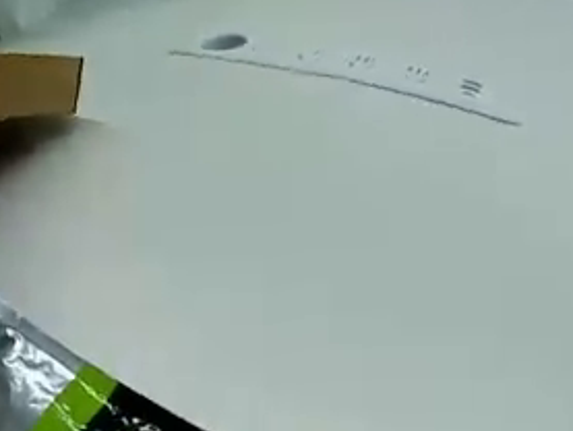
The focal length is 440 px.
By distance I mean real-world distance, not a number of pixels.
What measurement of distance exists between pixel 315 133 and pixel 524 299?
147 mm

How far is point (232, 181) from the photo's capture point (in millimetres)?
223

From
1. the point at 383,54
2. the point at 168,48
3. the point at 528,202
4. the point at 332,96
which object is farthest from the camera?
the point at 168,48

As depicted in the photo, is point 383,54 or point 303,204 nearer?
point 303,204

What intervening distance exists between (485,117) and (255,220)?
17.1 cm

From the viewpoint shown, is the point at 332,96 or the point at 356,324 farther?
the point at 332,96

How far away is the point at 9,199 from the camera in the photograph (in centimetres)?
22.9

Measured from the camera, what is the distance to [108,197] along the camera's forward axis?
22.1 cm

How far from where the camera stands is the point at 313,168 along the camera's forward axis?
0.227m

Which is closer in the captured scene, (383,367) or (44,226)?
(383,367)

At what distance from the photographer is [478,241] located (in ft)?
0.603

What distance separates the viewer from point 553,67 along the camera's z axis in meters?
0.329

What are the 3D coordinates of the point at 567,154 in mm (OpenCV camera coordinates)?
(176, -41, 231)

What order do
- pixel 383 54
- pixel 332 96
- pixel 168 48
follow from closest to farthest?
pixel 332 96 < pixel 383 54 < pixel 168 48

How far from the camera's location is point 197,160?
0.783 ft

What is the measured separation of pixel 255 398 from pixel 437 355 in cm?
6.7

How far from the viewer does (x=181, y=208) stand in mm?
211

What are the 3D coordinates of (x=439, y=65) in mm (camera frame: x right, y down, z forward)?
(123, -121, 321)

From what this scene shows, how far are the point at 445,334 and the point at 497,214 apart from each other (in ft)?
0.251

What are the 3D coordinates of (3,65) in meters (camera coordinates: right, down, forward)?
(-0.164, -0.092, 0.207)

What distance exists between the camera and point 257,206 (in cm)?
20.7

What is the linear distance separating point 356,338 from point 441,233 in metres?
0.068

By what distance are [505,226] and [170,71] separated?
0.273 meters
